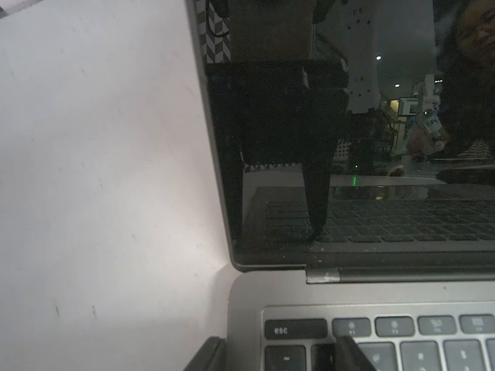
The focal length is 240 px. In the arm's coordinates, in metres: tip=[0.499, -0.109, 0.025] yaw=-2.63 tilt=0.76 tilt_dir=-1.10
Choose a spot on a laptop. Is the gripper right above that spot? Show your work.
Laptop: at (421, 297)
Going straight down, the gripper lands at: (259, 331)
Gap right in the image ≈ 0.076 m
Gap up in the image ≈ 0.012 m
Image right, in the arm's axes = (cos(yaw), sin(yaw)) = (cos(-2.63), sin(-2.63)) = (-0.872, -0.490)
Image up, in the arm's axes = (-sin(yaw), cos(yaw)) = (0.490, -0.872)
Move = gap right * image right + gap up * image up = 0.076 * (-0.872, -0.490) + 0.012 * (0.490, -0.872) = (-0.060, -0.048) m
Target = tip + move = (0.499, -0.109) + (-0.060, -0.048) = (0.439, -0.157) m
Length of the move = sqrt((-0.060)^2 + (-0.048)^2) = 0.077 m
Lined up (within 0.02 m)? 0.077 >= 0.02, so no
